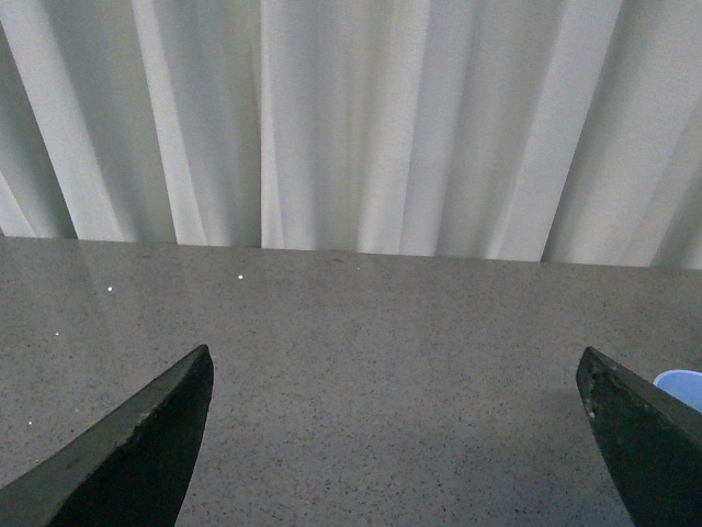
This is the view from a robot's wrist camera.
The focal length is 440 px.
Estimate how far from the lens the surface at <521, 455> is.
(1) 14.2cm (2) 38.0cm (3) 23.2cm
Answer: 2
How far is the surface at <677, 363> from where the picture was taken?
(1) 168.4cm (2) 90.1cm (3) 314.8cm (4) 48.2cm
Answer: 4
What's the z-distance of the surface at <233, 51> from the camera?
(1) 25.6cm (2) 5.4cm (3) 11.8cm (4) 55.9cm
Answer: 4
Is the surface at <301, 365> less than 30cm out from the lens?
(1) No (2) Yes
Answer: 1
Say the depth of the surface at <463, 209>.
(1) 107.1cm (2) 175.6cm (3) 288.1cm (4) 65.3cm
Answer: 4
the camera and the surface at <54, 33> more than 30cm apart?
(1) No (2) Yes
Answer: 2
